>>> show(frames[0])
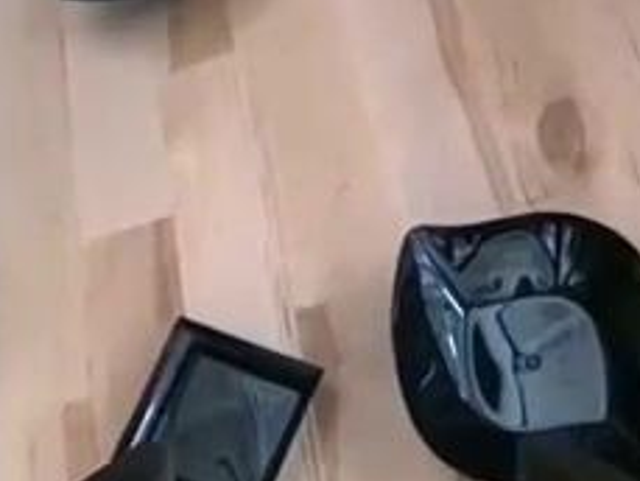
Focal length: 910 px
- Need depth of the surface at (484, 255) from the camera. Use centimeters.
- It's roughly 30.2 cm from the lens.
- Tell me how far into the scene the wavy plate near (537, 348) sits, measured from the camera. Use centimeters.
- Close to 28.8 cm.
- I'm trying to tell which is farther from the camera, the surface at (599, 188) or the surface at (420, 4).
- The surface at (420, 4), I'd say.
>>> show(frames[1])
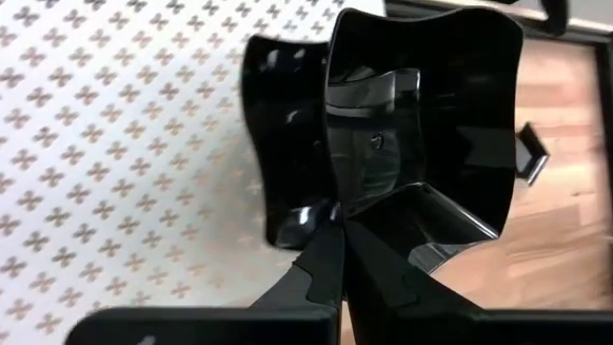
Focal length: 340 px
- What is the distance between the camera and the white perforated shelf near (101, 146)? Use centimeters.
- Roughly 14.5 cm.
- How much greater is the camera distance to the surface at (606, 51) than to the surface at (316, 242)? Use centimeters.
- The gap is 44.5 cm.
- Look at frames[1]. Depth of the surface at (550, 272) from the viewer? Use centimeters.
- It's 46.4 cm away.
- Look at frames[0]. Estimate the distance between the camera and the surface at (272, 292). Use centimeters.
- It's roughly 34.9 cm from the lens.
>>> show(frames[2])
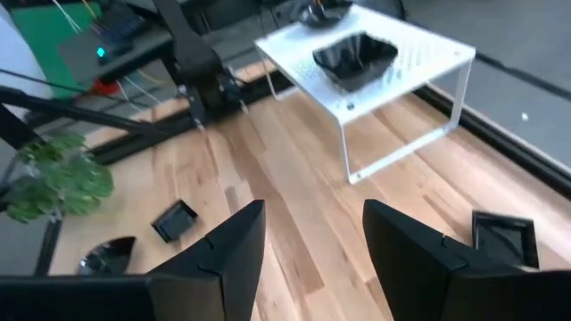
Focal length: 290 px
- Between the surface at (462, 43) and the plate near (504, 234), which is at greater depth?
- The surface at (462, 43) lies farther out.
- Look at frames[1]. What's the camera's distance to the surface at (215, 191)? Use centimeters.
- I'd estimate 16.1 cm.
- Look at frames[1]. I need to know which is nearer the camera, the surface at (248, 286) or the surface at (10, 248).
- The surface at (10, 248) is closer to the camera.
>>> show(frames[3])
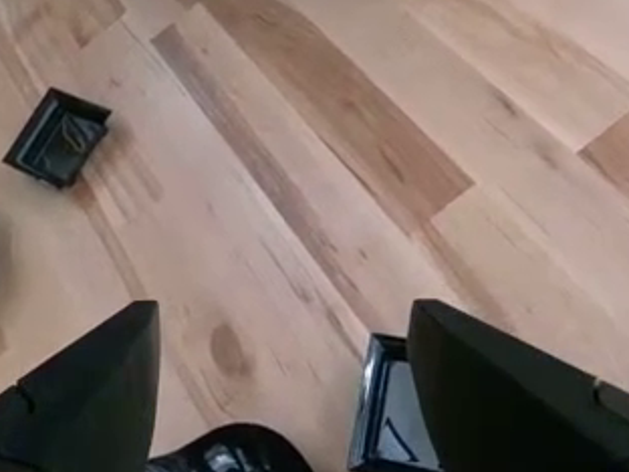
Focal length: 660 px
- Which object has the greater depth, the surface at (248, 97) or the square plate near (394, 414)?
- The surface at (248, 97) sits farther back.
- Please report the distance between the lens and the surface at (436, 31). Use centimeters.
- I'd estimate 38.1 cm.
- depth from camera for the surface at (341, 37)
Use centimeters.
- I'd say 39.9 cm.
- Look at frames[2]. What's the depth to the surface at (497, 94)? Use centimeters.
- Around 172.5 cm.
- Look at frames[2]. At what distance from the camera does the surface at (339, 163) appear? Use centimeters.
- Maybe 49.1 cm.
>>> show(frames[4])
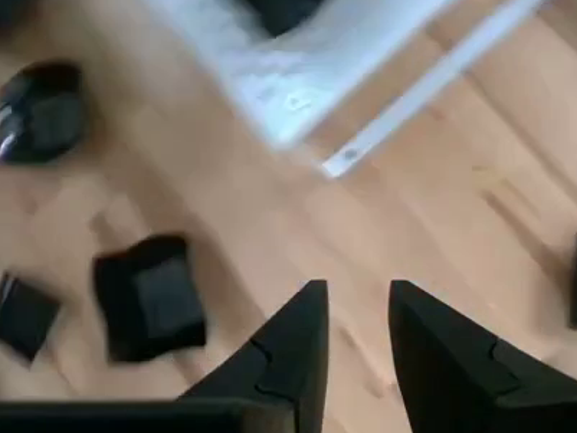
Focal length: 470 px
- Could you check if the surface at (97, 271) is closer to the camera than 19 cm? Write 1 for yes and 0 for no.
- 0
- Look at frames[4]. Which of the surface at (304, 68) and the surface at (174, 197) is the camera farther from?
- the surface at (174, 197)
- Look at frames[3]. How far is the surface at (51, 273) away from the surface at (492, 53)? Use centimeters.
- Just about 29.1 cm.
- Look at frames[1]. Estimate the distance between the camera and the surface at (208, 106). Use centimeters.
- It's about 16.3 cm away.
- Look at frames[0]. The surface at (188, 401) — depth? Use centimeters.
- Looks like 32.7 cm.
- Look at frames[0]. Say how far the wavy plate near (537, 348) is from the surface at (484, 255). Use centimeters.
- It comes to 3.5 cm.
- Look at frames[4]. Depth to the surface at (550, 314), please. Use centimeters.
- I'd say 30.0 cm.
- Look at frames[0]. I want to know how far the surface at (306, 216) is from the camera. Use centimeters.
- About 35.8 cm from the camera.
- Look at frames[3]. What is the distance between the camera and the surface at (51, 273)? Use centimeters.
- Around 39.6 cm.
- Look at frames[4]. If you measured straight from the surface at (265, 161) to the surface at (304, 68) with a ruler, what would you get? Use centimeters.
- ~15.6 cm
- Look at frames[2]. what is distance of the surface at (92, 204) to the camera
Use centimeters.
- It's roughly 49.3 cm from the lens.
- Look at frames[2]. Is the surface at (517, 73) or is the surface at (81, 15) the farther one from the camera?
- The surface at (81, 15) is farther.
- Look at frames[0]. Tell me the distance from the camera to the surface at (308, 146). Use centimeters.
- Estimated at 37.1 cm.
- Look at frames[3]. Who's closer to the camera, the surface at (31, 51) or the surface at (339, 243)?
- The surface at (339, 243).
